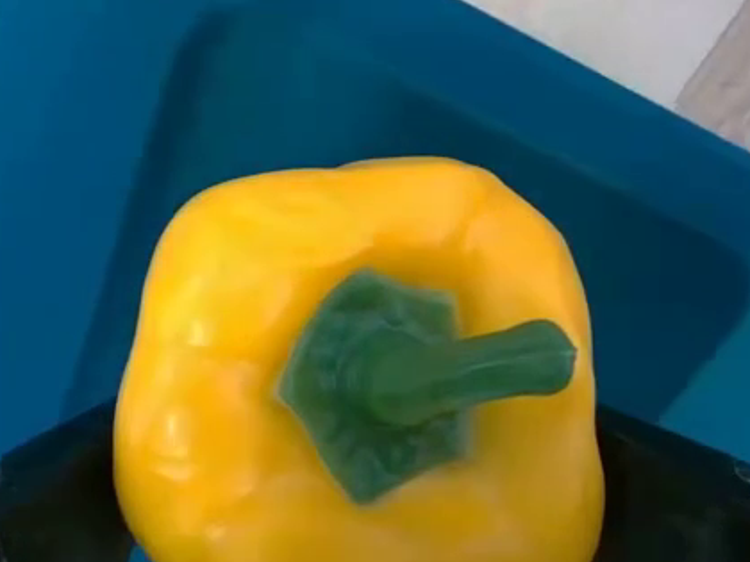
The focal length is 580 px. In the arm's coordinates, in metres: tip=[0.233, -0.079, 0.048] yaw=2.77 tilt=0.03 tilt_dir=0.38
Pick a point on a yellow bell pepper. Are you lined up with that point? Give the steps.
Yellow bell pepper: pixel (359, 382)
Spot straight below the gripper: (346, 417)
Gap right in the picture ≈ -0.001 m
Gap up in the picture ≈ 0.024 m
Picture right, in the arm's axes = (cos(yaw), sin(yaw)) = (cos(2.77), sin(2.77)) = (-0.932, 0.363)
Picture up, in the arm's axes = (-sin(yaw), cos(yaw)) = (-0.363, -0.932)
Move = gap right × picture right + gap up × picture up = -0.001 × (-0.932, 0.363) + 0.024 × (-0.363, -0.932) = (-0.008, -0.023) m
Goal = tip + move = (0.233, -0.079) + (-0.008, -0.023) = (0.225, -0.102) m
Length of the move = √((-0.008)² + (-0.023)²) = 0.024 m
Lined up (within 0.02 m)? 0.024 ≥ 0.02, so no
